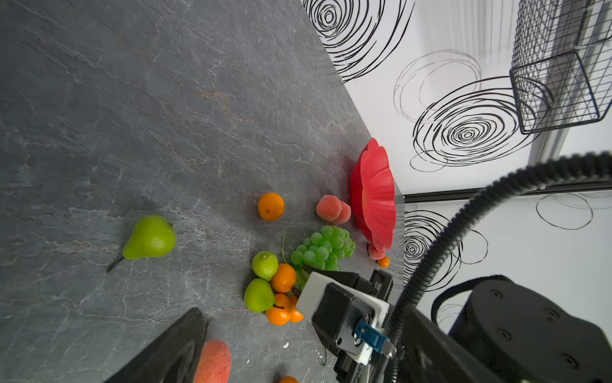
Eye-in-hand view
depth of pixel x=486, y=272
73.1 cm
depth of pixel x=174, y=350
7.5 cm
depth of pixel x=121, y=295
15.9 cm
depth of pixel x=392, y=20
44.1 cm
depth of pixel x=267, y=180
29.1 cm
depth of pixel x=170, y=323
18.3 cm
